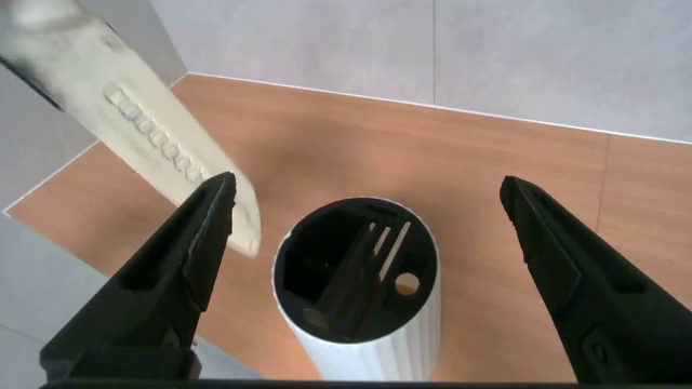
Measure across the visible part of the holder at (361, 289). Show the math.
Physical size ≈ 14.3 cm
Opposite edges: (274, 289), (439, 289)
Size in pixels = 439 - 274 = 165 px
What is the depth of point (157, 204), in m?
0.755
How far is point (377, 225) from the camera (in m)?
0.337
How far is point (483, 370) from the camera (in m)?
0.416
